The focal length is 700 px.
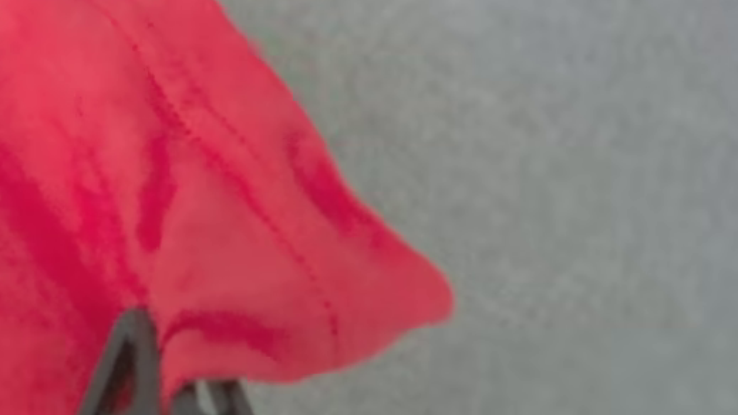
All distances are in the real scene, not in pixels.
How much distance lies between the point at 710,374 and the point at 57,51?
0.22 m

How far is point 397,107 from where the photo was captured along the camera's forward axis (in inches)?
8.51

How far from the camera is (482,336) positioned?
8.79 inches

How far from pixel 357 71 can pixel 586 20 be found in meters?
0.08

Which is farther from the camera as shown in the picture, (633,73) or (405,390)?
(633,73)

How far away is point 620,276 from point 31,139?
0.593 feet

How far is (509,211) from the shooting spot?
0.751ft

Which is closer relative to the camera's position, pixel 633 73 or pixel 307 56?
pixel 307 56

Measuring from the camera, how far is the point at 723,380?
0.845 ft

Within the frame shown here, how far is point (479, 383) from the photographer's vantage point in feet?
0.73

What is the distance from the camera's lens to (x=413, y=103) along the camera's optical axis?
0.717 ft

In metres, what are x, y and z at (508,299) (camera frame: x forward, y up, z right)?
(0.227, -0.028, 0.040)

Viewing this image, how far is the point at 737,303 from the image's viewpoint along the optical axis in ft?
0.86

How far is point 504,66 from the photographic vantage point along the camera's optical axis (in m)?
0.23

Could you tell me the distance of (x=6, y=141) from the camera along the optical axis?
16.4 centimetres

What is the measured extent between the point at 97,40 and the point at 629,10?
0.17 m

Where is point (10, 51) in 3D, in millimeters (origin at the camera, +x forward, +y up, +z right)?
(165, 41, -89)

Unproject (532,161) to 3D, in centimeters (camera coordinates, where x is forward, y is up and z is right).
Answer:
(23.3, 1.3, 4.6)

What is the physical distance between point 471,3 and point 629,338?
0.11m
